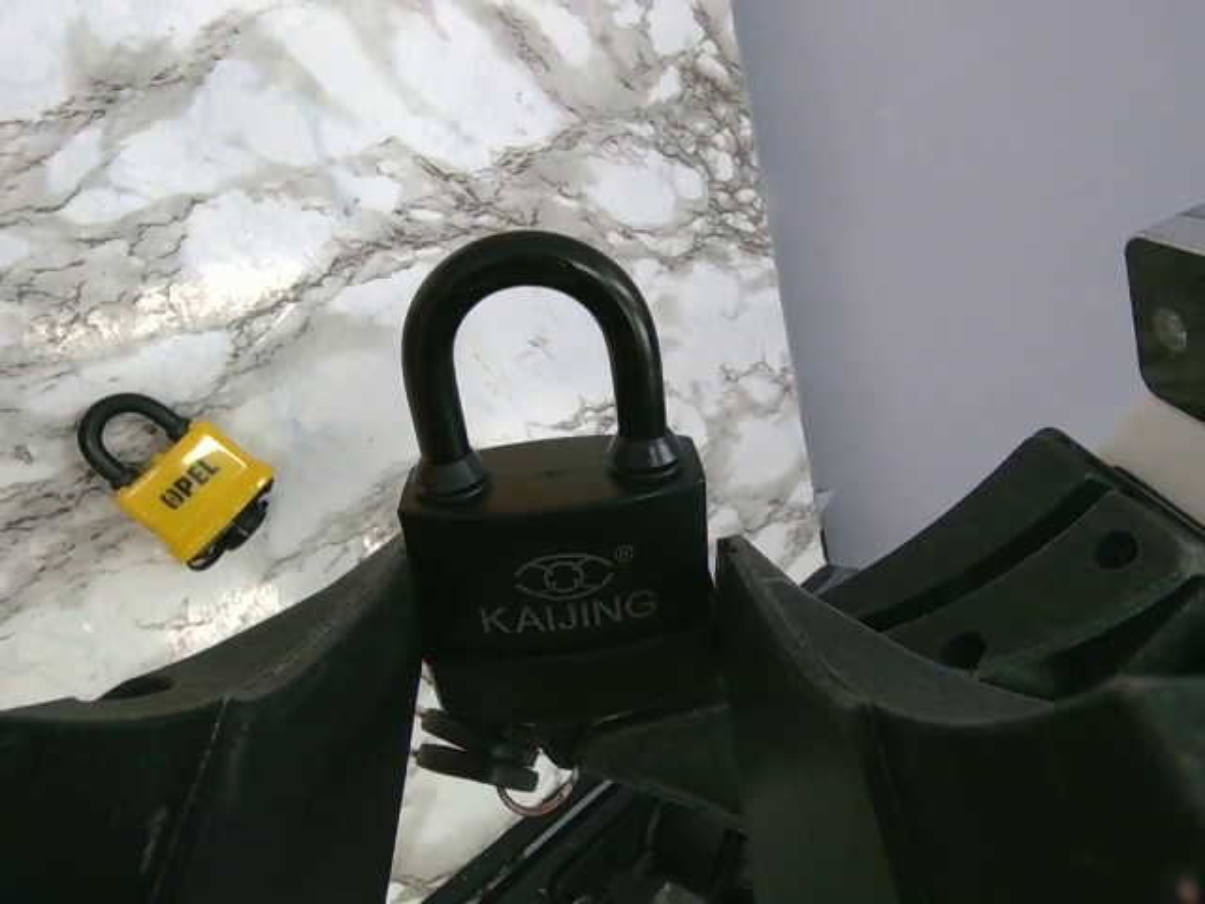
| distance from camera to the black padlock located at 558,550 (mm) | 122 |
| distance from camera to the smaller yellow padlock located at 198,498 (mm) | 278 |
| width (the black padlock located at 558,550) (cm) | 5.0 |
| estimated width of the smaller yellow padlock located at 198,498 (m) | 0.043 |
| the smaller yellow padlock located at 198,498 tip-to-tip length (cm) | 7.1 |
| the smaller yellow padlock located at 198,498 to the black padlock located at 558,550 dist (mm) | 215 |
